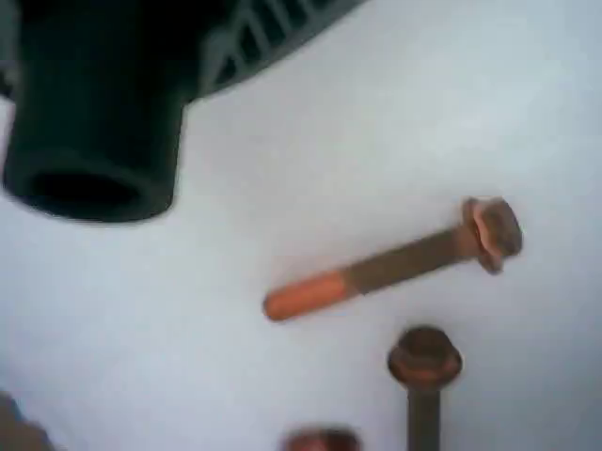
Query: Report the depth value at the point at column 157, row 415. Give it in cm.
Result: I'd estimate 20.9 centimetres.
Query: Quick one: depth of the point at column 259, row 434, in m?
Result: Around 0.214 metres.
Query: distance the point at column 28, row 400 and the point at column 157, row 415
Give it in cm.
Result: Around 5.9 centimetres, point to point.
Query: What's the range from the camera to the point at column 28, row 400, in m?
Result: That's 0.198 metres.
